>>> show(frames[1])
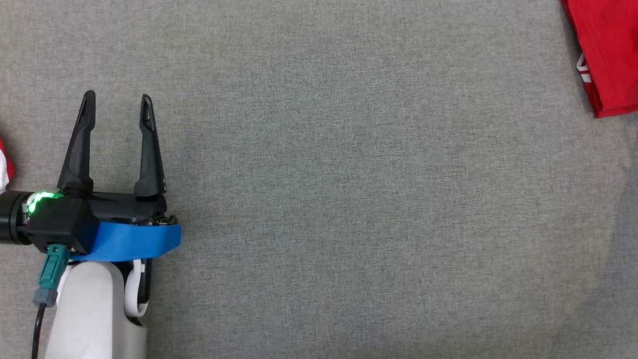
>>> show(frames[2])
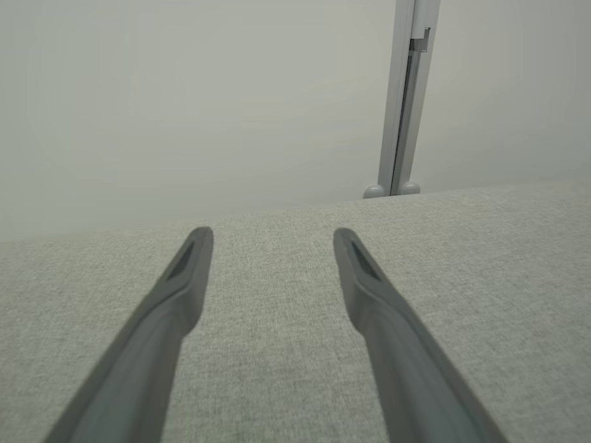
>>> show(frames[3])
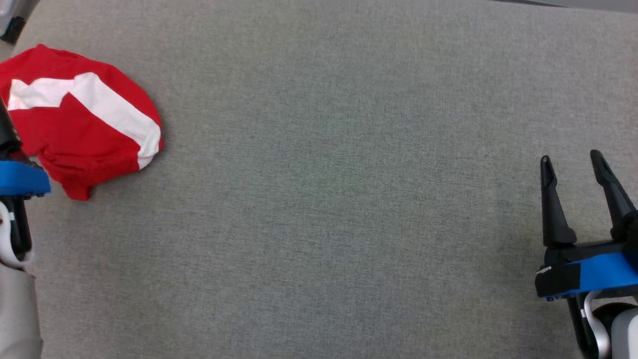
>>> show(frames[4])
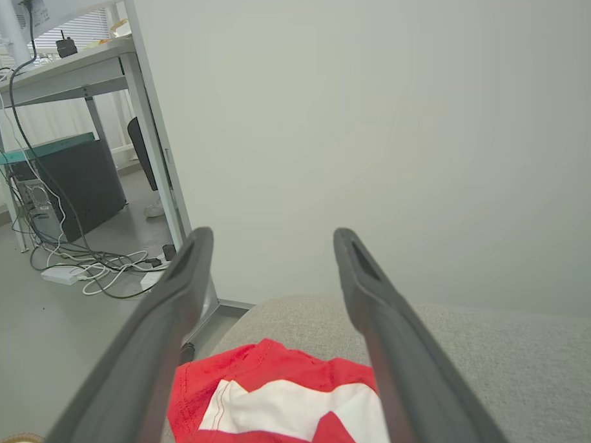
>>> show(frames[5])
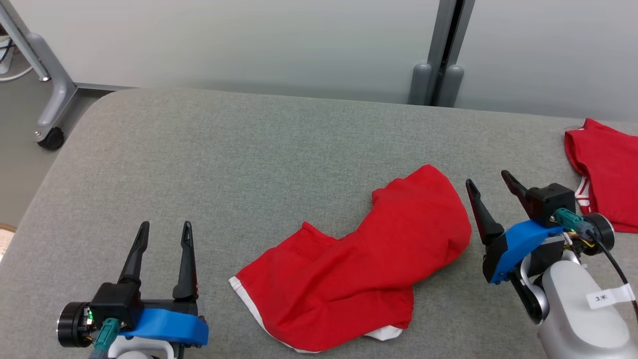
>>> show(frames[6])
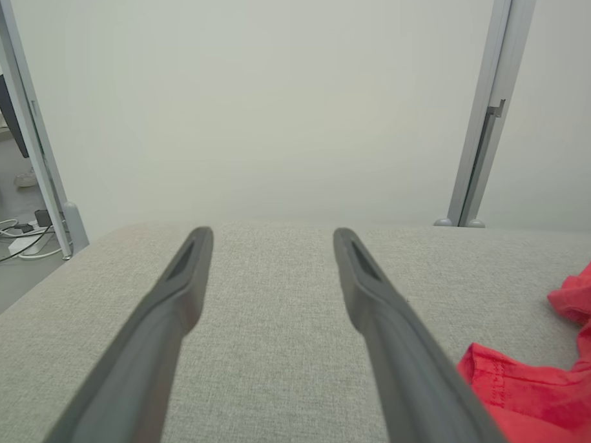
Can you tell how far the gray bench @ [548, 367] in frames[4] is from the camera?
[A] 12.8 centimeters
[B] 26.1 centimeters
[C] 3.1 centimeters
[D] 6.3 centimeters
B

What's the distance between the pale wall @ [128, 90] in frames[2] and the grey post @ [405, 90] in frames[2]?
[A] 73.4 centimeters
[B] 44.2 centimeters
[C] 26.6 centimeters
B

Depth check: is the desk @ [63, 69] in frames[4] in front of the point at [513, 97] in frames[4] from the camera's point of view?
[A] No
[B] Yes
A

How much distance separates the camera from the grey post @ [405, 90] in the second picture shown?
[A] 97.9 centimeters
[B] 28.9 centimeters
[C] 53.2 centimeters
C

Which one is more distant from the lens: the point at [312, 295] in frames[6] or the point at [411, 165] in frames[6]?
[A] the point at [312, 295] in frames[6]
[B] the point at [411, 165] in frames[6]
B

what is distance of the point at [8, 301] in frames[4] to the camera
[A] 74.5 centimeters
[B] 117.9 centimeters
B

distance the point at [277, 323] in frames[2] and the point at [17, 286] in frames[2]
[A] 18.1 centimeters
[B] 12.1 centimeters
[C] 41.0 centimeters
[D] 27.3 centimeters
A

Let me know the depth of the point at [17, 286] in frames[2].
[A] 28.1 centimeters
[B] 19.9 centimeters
B

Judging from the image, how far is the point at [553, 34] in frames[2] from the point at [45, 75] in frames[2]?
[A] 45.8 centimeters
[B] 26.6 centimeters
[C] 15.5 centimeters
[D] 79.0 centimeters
D

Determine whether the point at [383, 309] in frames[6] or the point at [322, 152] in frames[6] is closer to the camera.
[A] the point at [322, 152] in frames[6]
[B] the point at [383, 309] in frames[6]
B

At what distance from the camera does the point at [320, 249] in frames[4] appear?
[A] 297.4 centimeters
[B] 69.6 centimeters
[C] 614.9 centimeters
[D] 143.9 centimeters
B

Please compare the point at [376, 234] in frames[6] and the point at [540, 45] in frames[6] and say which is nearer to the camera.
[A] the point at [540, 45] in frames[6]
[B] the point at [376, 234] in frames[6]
B

